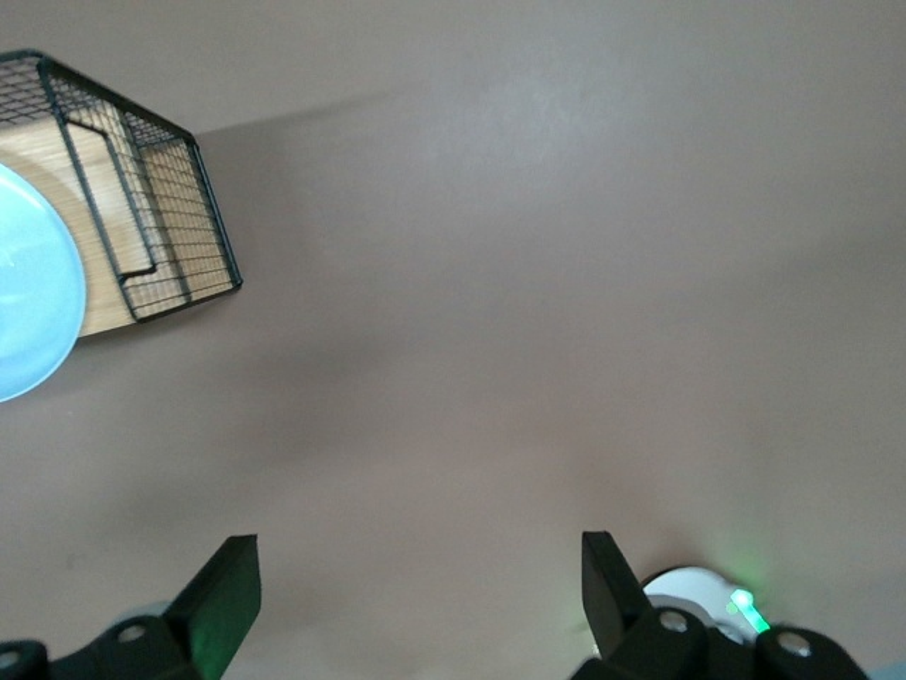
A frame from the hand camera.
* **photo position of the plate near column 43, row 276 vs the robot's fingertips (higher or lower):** higher
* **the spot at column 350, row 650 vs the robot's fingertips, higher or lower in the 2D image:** lower
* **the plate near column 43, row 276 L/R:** left
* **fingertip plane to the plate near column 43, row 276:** 0.243 m
